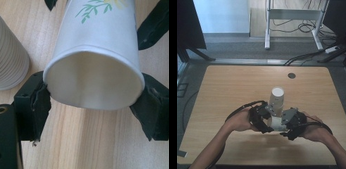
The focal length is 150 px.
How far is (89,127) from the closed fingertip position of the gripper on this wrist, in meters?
0.093

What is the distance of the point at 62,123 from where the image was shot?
0.193m

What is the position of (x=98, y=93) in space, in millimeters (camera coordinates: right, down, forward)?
(9, 6, 94)

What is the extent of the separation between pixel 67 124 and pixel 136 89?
0.416 feet

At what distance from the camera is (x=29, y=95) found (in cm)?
7.3

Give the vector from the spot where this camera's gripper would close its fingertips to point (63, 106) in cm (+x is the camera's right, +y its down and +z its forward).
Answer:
(-3.3, 2.1, 8.3)

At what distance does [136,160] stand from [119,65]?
160 mm

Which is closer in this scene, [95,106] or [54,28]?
[95,106]

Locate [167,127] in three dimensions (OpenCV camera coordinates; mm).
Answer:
(42, 22, 77)

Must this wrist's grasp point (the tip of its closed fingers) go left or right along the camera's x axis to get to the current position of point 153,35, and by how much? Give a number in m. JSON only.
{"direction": "right", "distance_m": 0.046}

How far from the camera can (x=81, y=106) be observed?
10.2cm

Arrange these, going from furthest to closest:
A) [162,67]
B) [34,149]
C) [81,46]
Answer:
[162,67] > [34,149] > [81,46]

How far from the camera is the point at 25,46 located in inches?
8.25

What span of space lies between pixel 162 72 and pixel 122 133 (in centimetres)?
10.1

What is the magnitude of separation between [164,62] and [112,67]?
17.0cm

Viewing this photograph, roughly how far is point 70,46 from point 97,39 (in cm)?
1.3

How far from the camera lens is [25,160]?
0.596 feet

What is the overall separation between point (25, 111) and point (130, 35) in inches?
2.65

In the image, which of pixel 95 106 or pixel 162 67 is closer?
pixel 95 106

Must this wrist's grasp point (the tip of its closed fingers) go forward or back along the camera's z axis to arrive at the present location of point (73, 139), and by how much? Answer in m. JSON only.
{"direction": "forward", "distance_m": 0.076}

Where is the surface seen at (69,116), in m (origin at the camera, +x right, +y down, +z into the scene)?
(-0.019, 0.041, 0.195)

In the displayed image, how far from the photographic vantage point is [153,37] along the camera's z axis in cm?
11.7

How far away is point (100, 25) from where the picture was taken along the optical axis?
0.249ft

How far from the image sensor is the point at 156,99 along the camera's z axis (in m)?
0.075

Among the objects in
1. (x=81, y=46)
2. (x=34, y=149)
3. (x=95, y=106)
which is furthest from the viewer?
(x=34, y=149)

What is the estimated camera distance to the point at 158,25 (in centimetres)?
11.0
